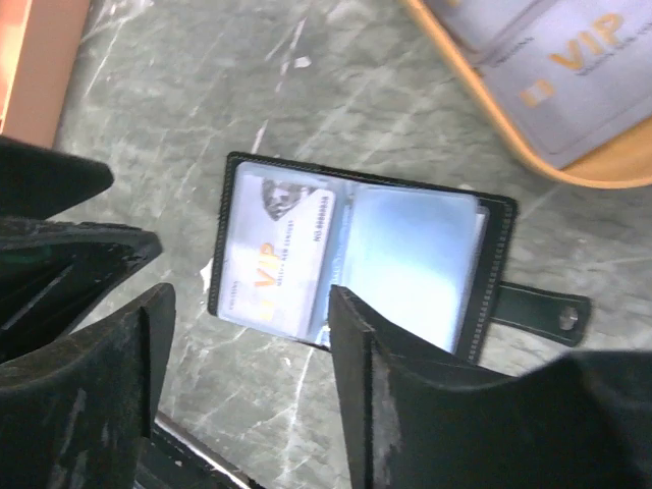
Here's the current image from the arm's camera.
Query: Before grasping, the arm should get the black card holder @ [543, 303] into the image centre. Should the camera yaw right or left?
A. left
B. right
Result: B
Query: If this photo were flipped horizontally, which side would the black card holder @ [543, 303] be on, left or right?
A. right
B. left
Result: B
